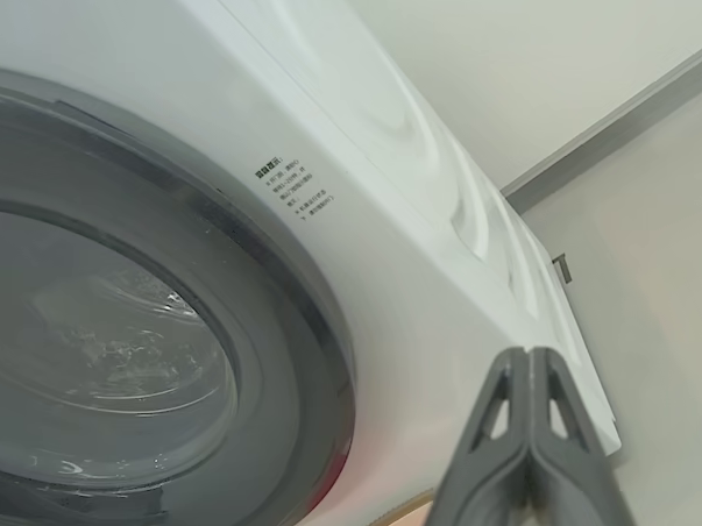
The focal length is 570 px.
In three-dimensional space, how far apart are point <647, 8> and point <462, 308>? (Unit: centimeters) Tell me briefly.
Straight-line distance, point <647, 8> to point <462, 308>: 69.3 centimeters.
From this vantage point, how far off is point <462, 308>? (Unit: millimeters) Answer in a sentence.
The distance between the lens and point <462, 308> is 446 millimeters.
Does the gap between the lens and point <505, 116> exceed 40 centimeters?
Yep
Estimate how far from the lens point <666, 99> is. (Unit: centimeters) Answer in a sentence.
Looking through the camera, point <666, 99> is about 99.8 centimeters away.
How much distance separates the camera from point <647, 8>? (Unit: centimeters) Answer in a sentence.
Measured from the camera, point <647, 8> is 85.1 centimeters away.
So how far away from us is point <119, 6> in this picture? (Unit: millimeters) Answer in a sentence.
In this image, the depth of point <119, 6> is roughly 370 millimeters.
